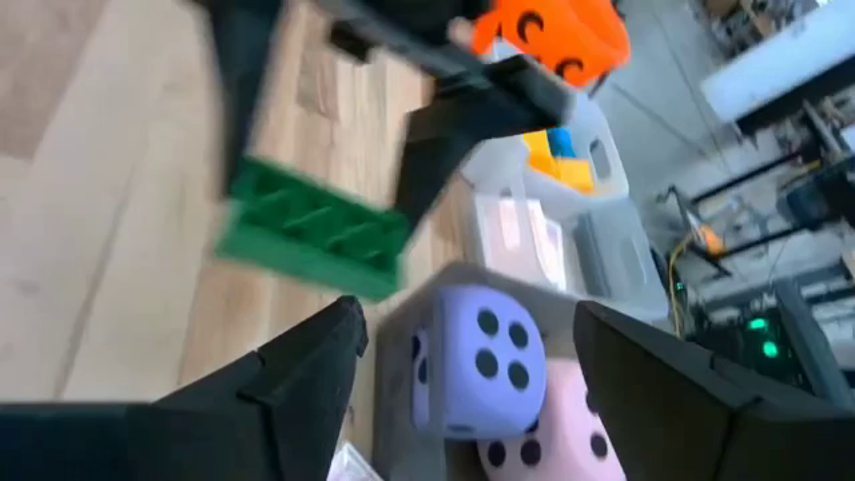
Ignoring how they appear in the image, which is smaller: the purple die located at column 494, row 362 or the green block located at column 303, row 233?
green block
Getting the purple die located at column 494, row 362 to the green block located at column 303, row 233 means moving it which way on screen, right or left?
left
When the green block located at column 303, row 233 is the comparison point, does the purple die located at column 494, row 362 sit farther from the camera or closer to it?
farther
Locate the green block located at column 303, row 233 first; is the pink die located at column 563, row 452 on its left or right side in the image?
right
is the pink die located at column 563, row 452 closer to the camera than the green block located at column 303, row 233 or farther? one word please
farther
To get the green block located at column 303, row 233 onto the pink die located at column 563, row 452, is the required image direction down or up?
down
